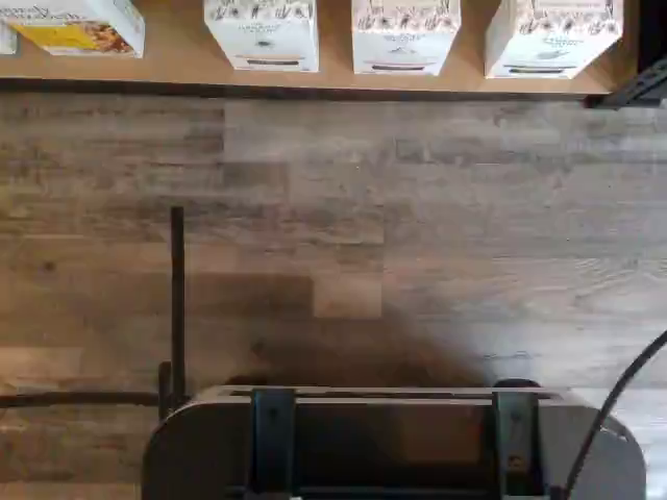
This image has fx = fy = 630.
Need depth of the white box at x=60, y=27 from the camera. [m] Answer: About 0.800 metres.
